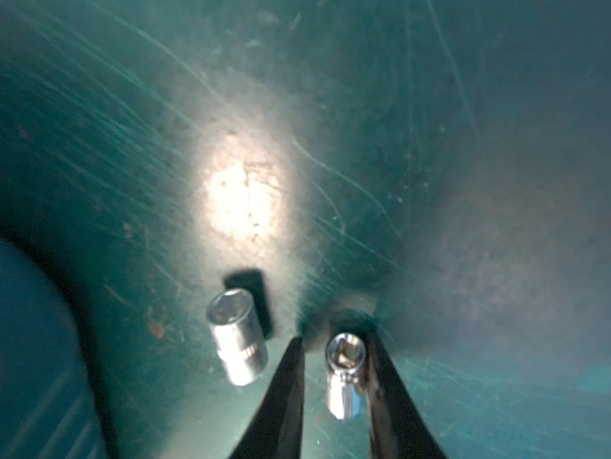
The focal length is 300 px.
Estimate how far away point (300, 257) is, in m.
0.080
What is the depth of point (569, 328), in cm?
8.3
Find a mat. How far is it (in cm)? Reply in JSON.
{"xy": [505, 119], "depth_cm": 6.1}
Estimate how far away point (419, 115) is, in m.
0.062
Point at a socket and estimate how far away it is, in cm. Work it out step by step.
Location: (345, 375)
Edges: (346, 332), (346, 420)
Apparent span = 420 - 332 = 88 px
Actual span ≈ 2.6 cm
Distance from the camera = focal length × actual span / apparent span = 300 × 2.6 / 88 = 8.9 cm
